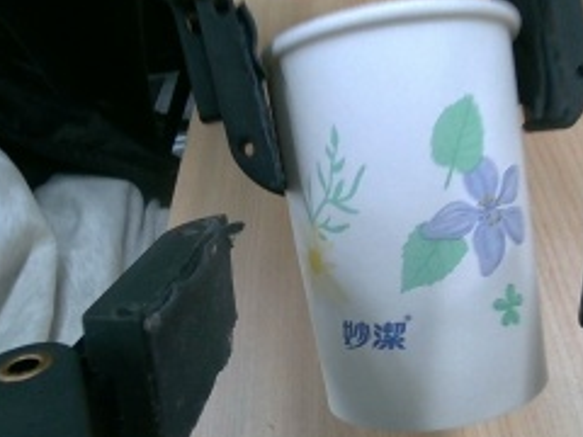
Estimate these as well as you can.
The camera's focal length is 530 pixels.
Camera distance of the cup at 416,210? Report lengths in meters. 0.098 m, roughly.
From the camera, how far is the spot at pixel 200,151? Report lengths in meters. It's 0.327 m away.
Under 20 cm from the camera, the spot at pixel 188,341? yep
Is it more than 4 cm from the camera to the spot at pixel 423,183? yep
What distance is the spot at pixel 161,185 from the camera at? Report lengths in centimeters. 35.8 cm from the camera.
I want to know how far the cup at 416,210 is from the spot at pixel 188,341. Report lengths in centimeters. Looks like 4.7 cm.
